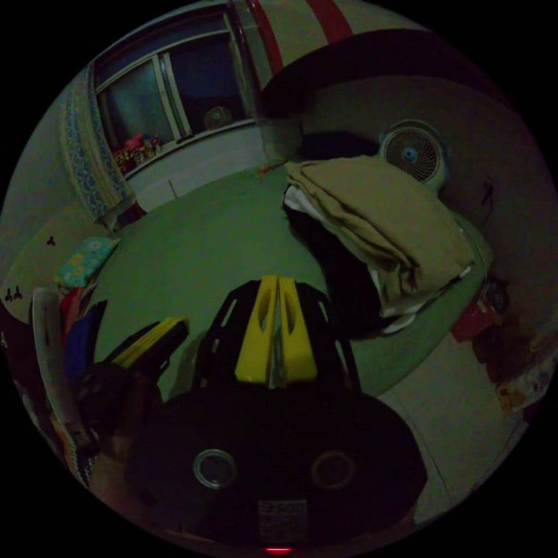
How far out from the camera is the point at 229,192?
0.94m

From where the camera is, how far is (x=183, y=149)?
1113 mm

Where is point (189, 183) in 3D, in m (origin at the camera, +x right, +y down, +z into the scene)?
(-0.923, -1.024, 1.344)

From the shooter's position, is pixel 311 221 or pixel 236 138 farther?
pixel 236 138

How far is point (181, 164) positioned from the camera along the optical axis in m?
1.20

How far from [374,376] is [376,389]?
0.098ft

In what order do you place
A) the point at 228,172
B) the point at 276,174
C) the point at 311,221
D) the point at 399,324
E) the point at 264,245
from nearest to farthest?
1. the point at 399,324
2. the point at 311,221
3. the point at 264,245
4. the point at 276,174
5. the point at 228,172

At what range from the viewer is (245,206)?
27.90 inches

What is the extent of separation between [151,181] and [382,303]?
2.02 metres

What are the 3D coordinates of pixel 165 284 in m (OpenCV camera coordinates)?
(-0.361, 0.002, 0.449)

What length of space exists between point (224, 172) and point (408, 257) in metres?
1.84

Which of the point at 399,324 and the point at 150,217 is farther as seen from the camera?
the point at 150,217

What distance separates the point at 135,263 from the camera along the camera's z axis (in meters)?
0.61

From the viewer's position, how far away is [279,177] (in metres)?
0.95

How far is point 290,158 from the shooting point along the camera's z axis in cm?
136.2

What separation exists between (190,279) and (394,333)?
517 mm

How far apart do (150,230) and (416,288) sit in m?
1.31

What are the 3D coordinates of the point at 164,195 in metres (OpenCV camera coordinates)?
(-1.185, -0.915, 1.303)

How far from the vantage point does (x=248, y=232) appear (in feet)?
1.75

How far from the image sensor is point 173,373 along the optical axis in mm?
273

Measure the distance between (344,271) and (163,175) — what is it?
1.90 m

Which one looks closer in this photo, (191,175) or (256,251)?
(256,251)

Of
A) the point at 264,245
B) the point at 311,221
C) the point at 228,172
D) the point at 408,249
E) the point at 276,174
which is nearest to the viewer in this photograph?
the point at 408,249
